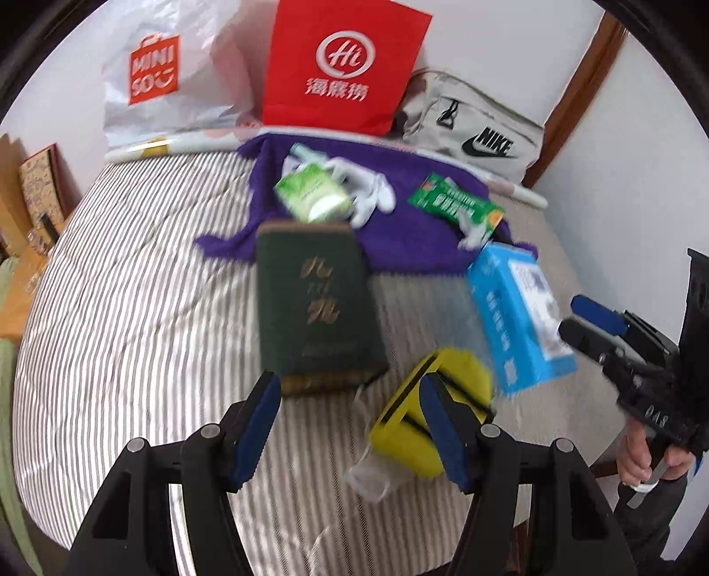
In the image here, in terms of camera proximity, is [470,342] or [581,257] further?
[581,257]

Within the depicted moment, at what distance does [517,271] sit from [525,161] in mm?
392

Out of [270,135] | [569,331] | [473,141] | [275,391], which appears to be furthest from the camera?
[473,141]

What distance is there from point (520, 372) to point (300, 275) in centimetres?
21.5

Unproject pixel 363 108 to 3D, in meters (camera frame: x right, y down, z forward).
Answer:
(0.022, -0.332, 0.367)

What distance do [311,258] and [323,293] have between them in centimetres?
2.9

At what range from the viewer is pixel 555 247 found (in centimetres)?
45.7

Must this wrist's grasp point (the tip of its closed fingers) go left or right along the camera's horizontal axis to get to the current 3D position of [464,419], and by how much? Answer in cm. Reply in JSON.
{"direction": "right", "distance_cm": 3.8}

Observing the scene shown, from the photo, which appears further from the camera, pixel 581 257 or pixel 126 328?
pixel 581 257

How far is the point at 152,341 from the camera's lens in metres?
0.18

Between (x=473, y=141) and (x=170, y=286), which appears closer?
(x=170, y=286)

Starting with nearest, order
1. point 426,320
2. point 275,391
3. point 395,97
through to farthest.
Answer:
point 275,391 → point 426,320 → point 395,97

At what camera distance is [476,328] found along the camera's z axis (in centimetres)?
27.6

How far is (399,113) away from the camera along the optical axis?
0.41m

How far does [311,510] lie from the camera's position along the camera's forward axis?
6.16 inches

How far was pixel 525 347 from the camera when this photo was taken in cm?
21.2

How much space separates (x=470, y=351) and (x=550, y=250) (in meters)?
0.37

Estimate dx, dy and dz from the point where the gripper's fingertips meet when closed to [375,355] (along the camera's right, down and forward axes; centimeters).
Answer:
(1.5, -0.6, 3.1)

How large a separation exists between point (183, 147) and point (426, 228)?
0.36 metres

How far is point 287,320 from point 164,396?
0.404ft

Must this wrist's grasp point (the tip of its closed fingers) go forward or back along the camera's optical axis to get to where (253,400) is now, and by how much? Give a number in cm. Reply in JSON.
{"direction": "back", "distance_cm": 3.8}

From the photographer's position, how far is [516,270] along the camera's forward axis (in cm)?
25.2

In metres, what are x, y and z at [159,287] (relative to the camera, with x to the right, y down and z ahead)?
(-0.177, -0.019, 0.208)

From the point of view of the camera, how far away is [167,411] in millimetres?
162

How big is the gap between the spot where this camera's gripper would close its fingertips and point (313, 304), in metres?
0.06

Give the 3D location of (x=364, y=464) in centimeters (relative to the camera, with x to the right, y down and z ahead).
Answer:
(1.1, 11.9, 18.4)

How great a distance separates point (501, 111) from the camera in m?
0.37
